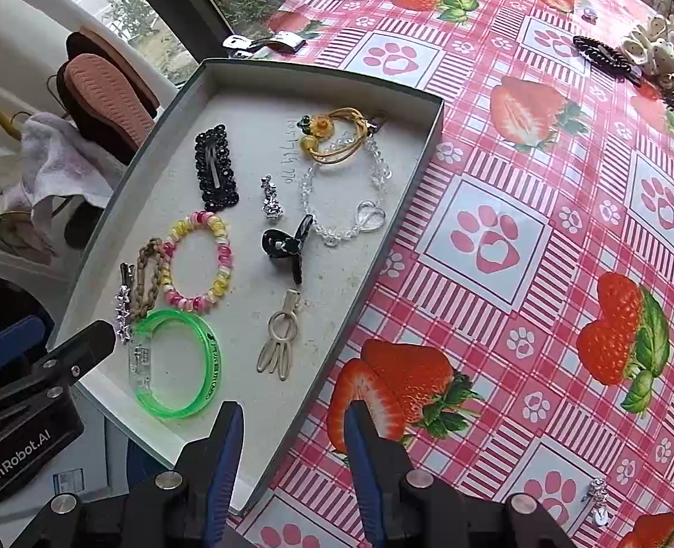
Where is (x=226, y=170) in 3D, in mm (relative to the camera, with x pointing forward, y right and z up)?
(255, -81, 80)

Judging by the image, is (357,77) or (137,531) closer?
(137,531)

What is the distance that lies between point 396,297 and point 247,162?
0.494 ft

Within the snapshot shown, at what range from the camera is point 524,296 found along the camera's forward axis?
8.13 inches

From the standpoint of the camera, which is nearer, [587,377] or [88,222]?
[587,377]

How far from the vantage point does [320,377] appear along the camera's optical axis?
186 millimetres

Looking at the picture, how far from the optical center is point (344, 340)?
202 mm

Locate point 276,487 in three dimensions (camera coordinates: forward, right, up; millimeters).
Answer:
(203, -37, -140)

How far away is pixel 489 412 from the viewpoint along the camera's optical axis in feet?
0.632

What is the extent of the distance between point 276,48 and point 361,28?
85mm

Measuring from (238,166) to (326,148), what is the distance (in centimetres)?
6.9

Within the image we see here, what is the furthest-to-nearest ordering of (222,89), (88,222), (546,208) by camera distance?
1. (88,222)
2. (222,89)
3. (546,208)

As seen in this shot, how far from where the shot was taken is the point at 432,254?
0.734 feet

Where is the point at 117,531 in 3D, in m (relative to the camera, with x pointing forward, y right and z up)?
(0.053, -0.048, -0.057)

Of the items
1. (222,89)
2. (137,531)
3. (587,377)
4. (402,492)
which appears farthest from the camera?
(222,89)

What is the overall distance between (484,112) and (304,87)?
14.1cm

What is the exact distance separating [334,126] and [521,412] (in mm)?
235

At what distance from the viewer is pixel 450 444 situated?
7.59 inches

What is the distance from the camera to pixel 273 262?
236 millimetres

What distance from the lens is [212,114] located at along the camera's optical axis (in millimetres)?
286

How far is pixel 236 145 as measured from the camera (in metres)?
0.269

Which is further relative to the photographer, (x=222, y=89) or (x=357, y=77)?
(x=222, y=89)

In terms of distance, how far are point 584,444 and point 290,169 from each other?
27.8 centimetres
